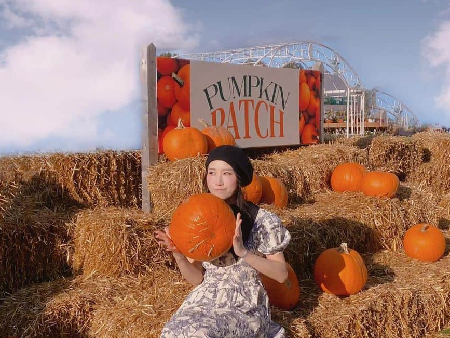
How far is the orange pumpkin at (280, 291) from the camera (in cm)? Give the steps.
Edge pixels: (261, 275), (296, 307)
True span: about 33.8 cm
Span in pixels = sqrt((296 - 261)^2 + (307 - 275)^2) = 47 px
Focal length: about 570 px
Depth = focal length * true span / span in pixels = 570 * 33.8 / 47 = 409.9 cm
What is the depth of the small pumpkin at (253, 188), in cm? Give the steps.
Edge pixels: (254, 173), (254, 204)
True span: about 28.9 cm
Span in pixels = 204 - 173 = 31 px
Depth = focal length * true span / span in pixels = 570 * 28.9 / 31 = 531.4 cm
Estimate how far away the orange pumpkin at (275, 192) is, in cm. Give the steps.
Edge pixels: (273, 177), (273, 206)
True span: about 28.9 cm
Span in pixels = 206 - 177 = 29 px
Depth = focal length * true span / span in pixels = 570 * 28.9 / 29 = 568.0 cm
